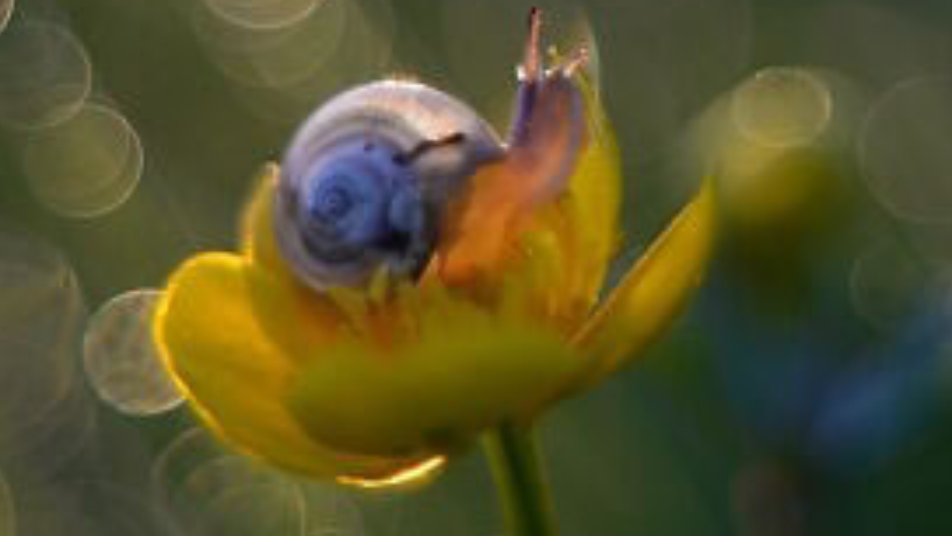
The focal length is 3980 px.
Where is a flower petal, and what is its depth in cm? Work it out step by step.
Pixel: (432, 387)
Edges: (295, 411), (582, 362)
Apparent span = √((582 - 295)² + (411 - 362)²) = 291 px
True span ≈ 1.1 cm
Depth = focal length · true span / apparent span = 3980 · 1.1 / 291 = 15.0 cm
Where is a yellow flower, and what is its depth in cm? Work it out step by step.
Pixel: (435, 292)
Edges: (183, 390), (708, 187)
Apparent span = √((708 - 183)² + (390 - 187)²) = 563 px
True span ≈ 2.3 cm
Depth = focal length · true span / apparent span = 3980 · 2.3 / 563 = 16.3 cm
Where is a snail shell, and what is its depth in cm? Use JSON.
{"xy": [376, 180], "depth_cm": 15.8}
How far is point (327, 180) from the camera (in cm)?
15.7
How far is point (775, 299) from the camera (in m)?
0.196
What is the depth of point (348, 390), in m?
0.156
